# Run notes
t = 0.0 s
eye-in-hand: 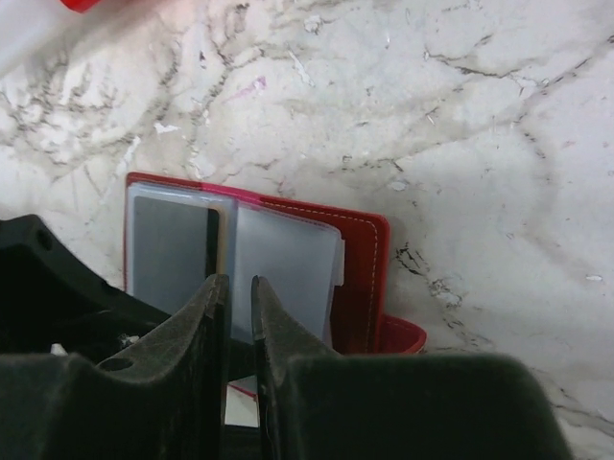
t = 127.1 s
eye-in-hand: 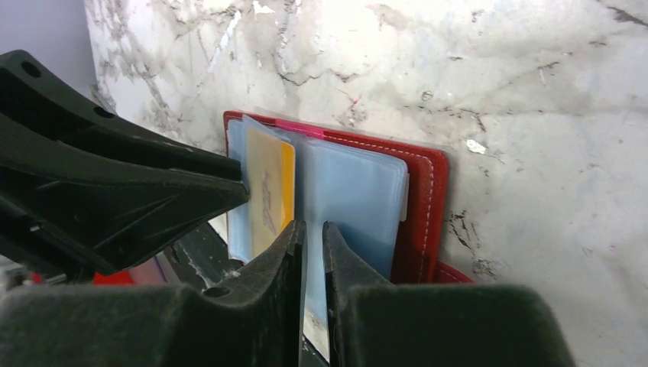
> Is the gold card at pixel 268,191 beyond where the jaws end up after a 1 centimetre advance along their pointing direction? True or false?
True
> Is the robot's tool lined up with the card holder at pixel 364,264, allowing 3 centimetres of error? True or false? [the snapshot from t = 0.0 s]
False
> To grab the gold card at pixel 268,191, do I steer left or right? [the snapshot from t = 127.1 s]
Left
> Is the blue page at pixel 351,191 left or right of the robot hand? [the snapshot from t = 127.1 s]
Right
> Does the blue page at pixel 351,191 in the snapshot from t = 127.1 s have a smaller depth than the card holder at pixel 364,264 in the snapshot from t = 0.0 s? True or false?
True
